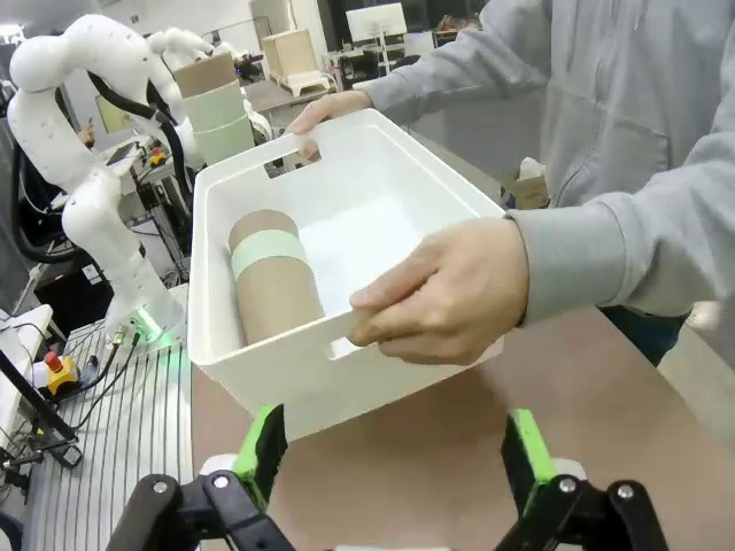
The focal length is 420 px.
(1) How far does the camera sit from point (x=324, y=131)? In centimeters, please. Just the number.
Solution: 53.1
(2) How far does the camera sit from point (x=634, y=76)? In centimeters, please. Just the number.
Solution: 36.1
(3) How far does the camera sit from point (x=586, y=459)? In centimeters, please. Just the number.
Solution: 38.4
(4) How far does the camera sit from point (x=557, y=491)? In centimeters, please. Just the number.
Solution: 8.3
